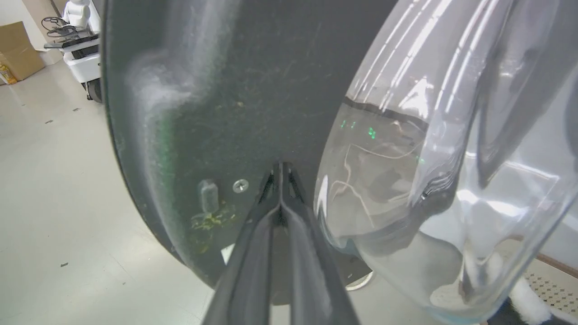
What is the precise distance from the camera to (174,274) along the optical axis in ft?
1.971

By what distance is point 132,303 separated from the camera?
545 mm

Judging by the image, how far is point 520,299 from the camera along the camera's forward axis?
14.07 inches

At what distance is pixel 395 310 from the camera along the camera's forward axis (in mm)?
487

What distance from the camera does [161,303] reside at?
1.794 ft

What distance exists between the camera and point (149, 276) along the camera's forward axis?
23.28 inches
